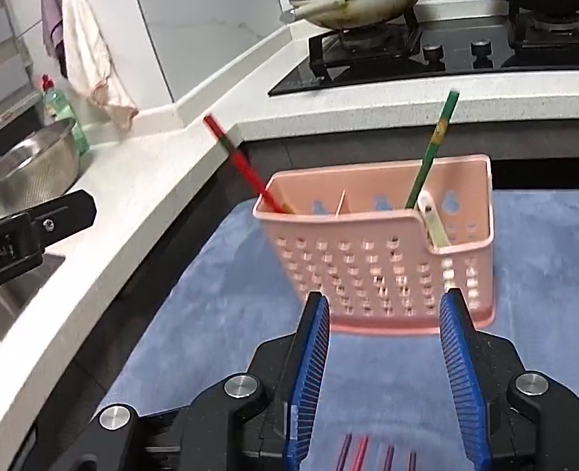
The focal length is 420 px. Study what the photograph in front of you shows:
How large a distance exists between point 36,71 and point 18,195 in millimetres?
407

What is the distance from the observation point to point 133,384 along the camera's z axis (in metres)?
0.444

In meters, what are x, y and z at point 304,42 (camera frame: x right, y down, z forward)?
(0.027, -0.556, 1.153)

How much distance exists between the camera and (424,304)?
0.349m

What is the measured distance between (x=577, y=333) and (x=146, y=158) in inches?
29.37

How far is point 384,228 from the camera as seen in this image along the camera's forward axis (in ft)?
0.989

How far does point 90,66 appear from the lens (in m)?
0.755

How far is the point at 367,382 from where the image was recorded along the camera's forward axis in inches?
14.05

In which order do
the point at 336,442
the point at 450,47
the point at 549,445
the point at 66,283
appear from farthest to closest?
the point at 450,47 > the point at 66,283 > the point at 336,442 > the point at 549,445

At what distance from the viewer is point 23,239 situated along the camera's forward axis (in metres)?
0.135

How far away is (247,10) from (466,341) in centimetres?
113.1

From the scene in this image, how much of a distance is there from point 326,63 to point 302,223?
65.1 cm

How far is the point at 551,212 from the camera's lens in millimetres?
420

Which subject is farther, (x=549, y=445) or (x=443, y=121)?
(x=443, y=121)

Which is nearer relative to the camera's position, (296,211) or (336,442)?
(336,442)

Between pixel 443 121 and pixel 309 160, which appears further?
pixel 309 160

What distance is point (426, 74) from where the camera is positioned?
2.236 feet

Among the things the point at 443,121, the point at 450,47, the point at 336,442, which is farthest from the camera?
the point at 450,47

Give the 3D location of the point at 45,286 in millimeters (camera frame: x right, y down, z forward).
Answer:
(-359, 79, 543)

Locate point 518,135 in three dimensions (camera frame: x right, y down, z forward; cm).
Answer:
(36.1, -15.8, 59.4)

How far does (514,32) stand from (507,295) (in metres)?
0.646

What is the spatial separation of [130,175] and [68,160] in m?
0.179

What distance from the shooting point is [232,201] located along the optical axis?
0.798 m
